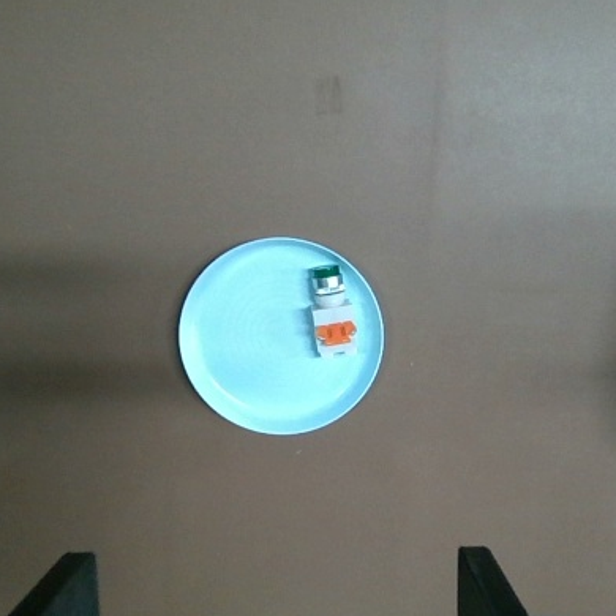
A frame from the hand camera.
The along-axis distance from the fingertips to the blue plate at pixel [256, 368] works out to 41 centimeters.
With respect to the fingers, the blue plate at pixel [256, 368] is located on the left.
